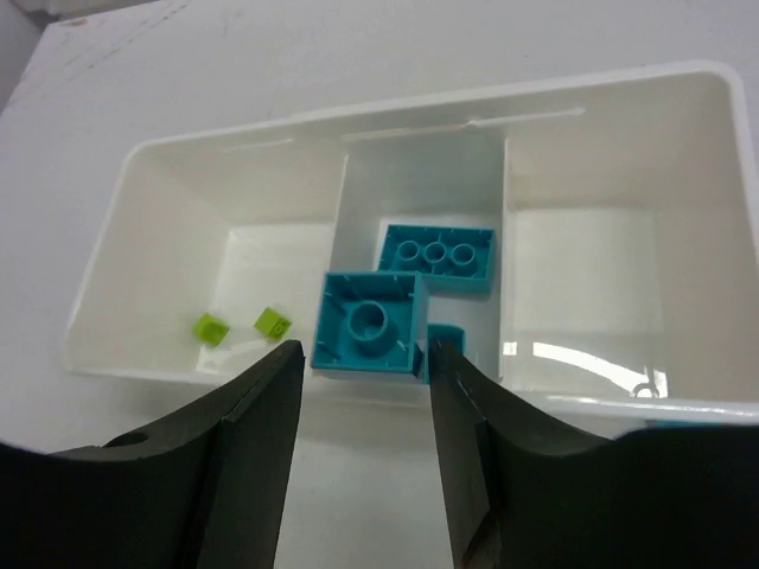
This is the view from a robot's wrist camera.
Prompt: how much do we shift the wrist sideways to center the fingers on the lime green lego at (273, 325)
Measure in cm. Answer in a sentence.
Response: In the left-right direction, the lime green lego at (273, 325) is displaced from the claw by 6.3 cm to the left.

